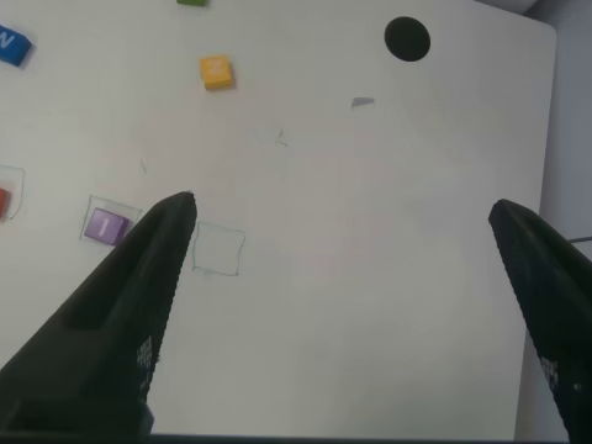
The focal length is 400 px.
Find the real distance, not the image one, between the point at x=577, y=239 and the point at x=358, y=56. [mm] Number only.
329

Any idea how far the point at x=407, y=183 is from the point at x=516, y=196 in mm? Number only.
139

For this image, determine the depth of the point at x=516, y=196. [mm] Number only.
474

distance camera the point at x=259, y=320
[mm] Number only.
417

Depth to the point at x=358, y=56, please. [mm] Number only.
475

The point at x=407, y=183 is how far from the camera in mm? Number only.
459

